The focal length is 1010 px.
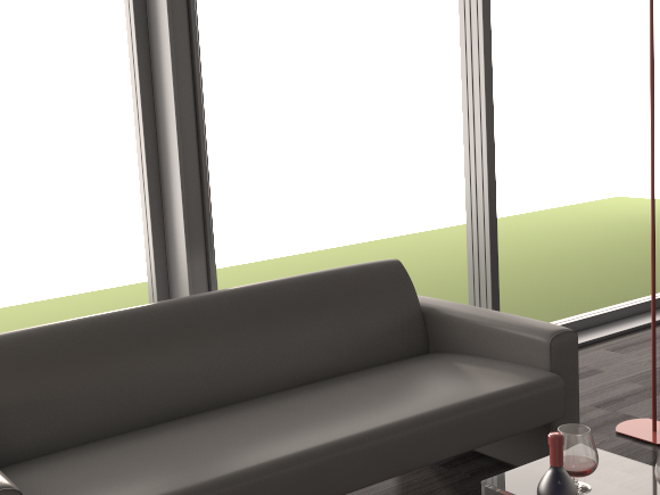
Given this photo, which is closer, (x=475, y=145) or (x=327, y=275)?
(x=327, y=275)

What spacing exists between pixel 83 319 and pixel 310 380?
2.72ft

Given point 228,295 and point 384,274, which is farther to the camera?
point 384,274

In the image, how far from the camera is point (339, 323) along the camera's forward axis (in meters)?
3.61

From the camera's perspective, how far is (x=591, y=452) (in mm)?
2550

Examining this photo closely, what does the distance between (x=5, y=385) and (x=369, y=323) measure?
53.1 inches

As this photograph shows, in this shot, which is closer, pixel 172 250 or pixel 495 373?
pixel 495 373

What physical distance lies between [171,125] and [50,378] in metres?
1.12

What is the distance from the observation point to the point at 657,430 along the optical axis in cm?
393

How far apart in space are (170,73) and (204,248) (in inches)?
26.2

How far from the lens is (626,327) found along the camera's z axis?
5404 millimetres

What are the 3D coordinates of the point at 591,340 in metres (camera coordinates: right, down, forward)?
(1.31, 0.47, 5.19)

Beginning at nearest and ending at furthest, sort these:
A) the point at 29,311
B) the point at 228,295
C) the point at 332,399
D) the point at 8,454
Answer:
the point at 8,454 → the point at 332,399 → the point at 228,295 → the point at 29,311

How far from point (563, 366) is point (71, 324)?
5.30ft

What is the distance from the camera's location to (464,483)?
3.54m

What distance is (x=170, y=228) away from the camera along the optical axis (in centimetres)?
380

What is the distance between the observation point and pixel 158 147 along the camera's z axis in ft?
12.4

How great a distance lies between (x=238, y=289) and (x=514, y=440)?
1.10 meters

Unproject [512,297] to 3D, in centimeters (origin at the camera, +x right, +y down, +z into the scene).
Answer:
(112, 31, 630)

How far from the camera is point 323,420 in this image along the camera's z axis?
2.98m

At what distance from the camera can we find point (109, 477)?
2.63 m

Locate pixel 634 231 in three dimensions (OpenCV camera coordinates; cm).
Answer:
(249, -13, 844)

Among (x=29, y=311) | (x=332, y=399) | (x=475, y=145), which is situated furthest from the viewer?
(x=29, y=311)
